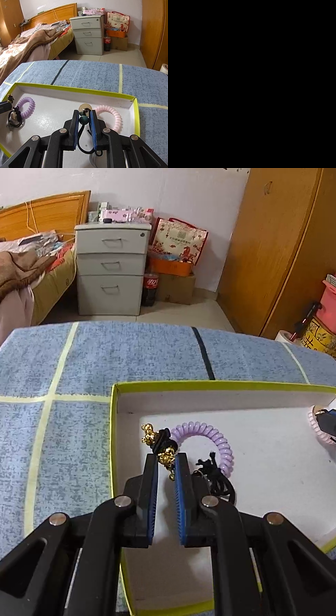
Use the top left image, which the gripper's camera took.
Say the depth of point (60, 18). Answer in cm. 128.4 centimeters
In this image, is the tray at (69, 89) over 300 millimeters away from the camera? No
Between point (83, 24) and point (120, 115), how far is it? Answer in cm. 115.4 centimeters
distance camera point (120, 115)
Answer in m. 0.134 meters
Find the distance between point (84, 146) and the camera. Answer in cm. 10.9 centimeters
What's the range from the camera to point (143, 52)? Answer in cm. 109.2 centimeters
